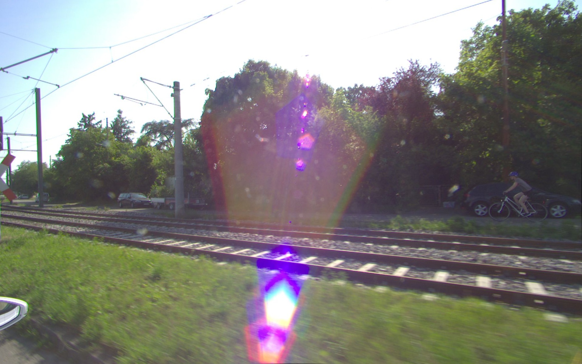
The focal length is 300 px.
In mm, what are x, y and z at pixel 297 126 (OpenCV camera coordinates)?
(419, -4113, 20730)

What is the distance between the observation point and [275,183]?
20.6m

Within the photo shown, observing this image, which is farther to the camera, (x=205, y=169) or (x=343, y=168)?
(x=205, y=169)

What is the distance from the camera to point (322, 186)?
754 inches

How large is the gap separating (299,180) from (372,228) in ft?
31.7

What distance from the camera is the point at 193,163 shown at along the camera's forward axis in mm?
23123

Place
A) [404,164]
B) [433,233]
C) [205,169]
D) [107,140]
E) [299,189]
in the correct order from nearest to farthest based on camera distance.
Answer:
[433,233]
[404,164]
[299,189]
[205,169]
[107,140]

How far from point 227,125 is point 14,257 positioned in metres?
17.1

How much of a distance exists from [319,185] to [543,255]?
13.4 metres

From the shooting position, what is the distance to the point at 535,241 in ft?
25.8

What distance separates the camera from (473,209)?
43.8 feet

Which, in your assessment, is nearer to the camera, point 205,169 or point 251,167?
point 251,167

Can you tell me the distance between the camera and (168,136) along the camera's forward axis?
58.6 metres

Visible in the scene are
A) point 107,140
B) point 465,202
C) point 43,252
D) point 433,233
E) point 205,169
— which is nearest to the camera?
point 43,252

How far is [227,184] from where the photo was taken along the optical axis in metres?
23.1

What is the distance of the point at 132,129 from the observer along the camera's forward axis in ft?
250

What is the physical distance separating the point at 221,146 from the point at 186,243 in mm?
15734

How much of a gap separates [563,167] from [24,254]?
18.6 metres

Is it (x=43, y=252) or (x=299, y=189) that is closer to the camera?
(x=43, y=252)

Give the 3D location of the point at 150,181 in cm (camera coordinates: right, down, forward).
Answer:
(-1542, -65, 3251)

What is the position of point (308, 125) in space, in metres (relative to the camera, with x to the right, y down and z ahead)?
(1.10, -3.87, 19.35)

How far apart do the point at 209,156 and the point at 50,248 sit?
16651 millimetres

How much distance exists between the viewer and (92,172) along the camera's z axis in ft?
127
